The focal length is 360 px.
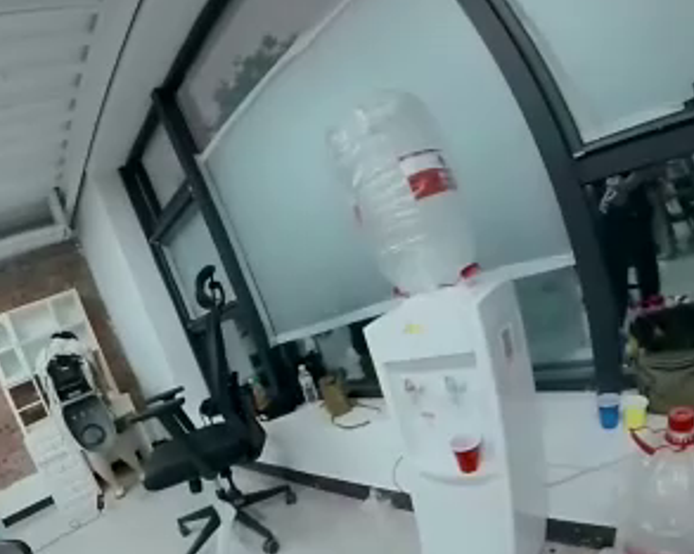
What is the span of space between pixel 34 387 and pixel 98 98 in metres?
2.628

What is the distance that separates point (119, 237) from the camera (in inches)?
106.36

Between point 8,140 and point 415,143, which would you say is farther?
point 8,140

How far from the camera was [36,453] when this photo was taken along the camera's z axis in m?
1.900

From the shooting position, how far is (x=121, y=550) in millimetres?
1370

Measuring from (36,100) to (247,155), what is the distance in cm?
166.7

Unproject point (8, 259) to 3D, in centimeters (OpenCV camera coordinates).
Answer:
(-342.6, -45.9, 273.8)

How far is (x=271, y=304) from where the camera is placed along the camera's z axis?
2.233m

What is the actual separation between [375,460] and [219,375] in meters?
0.759

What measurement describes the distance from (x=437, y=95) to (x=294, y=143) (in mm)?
727

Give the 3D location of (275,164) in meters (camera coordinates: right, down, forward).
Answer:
(-0.346, -0.602, 1.938)

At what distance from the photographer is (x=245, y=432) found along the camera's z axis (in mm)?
1366

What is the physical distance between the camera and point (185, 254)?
2.679 m

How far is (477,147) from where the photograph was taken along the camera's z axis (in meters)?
1.360

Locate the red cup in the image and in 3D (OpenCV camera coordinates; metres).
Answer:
(467, 453), at (0.306, 0.388, 0.808)

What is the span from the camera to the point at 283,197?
197.2cm

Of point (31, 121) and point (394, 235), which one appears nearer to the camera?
point (394, 235)

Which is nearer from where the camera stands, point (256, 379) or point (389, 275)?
point (389, 275)
